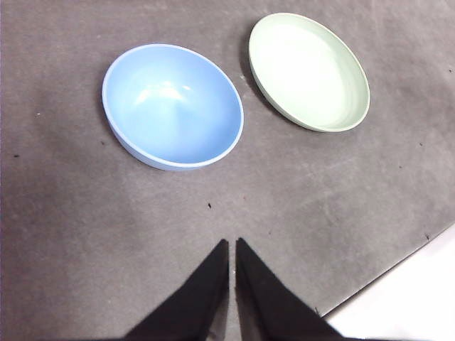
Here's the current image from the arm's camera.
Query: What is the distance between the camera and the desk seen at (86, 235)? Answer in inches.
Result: 11.2 in
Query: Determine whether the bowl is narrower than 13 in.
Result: yep
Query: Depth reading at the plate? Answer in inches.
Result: 19.3 in
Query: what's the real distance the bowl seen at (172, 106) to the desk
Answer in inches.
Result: 6.3 in
